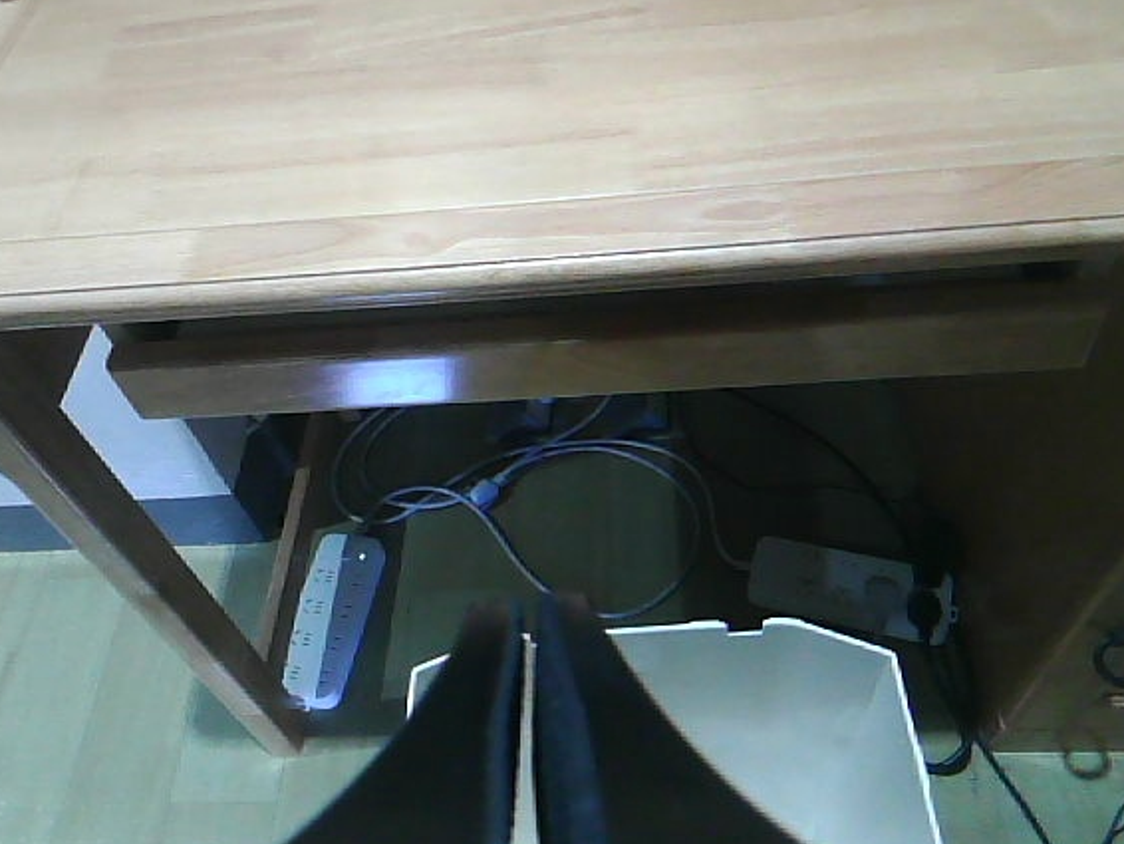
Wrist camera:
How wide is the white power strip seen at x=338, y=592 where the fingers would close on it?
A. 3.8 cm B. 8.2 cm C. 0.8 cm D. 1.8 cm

B

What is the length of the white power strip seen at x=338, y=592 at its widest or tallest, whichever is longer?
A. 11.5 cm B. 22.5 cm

B

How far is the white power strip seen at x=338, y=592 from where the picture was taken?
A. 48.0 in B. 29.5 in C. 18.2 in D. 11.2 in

A

